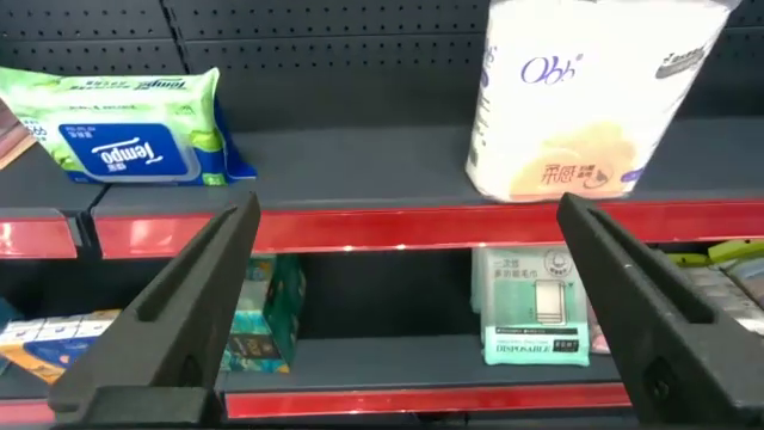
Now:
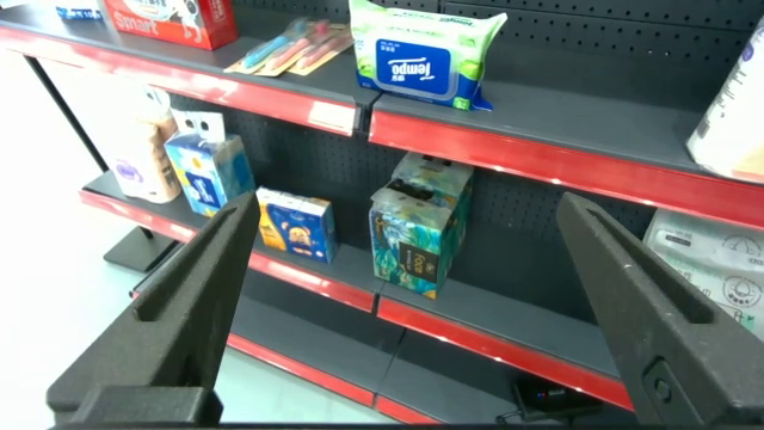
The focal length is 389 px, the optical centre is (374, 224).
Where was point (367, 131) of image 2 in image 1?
[97, 246]
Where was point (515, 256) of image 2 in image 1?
[364, 287]
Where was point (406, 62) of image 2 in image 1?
[116, 147]
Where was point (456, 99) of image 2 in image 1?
[205, 176]
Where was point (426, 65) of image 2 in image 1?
[144, 145]
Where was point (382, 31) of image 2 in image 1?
[61, 114]
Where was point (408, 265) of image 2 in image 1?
[244, 351]
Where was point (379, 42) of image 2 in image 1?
[63, 128]
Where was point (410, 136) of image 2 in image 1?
[156, 239]
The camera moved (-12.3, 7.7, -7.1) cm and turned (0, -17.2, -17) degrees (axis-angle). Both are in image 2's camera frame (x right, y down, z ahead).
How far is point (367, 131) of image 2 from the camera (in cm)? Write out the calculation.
Match in image 1: (97, 246)
Lens distortion: small
With the camera's turn undone = (97, 246) rotated by (0, 17.2, 17) degrees = (249, 188)
Disparity in x = 249 - 367 = -118 px
Pixels from centre = 249 - 374 = -125 px
Depth = (focal length * move right - pixels from centre * move ahead) / disparity = (389 * (-12.3) - (-125) * (-7.1)) / (-118) = (-4784.7 - 887.5) / (-118) = -5672.2 / (-118) = 48.1 cm
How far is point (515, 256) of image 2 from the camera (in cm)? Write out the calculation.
Match in image 1: (364, 287)
Lens distortion: small
With the camera's turn undone = (364, 287) rotated by (0, 17.2, 17) degrees = (463, 301)
Disparity in x = 463 - 515 = -52 px
Pixels from centre = 463 - 374 = 89 px
Depth = (focal length * move right - pixels from centre * move ahead) / disparity = (389 * (-12.3) - 89 * (-7.1)) / (-52) = (-4784.7 - (-631.9)) / (-52) = -4152.8 / (-52) = 79.9 cm
